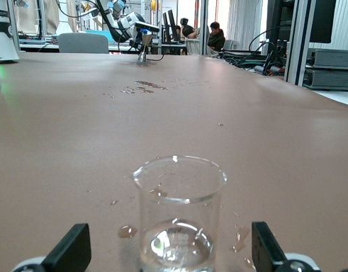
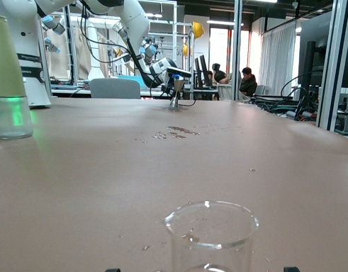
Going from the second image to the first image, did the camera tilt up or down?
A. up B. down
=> B
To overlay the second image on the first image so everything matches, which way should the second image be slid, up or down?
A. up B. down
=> A
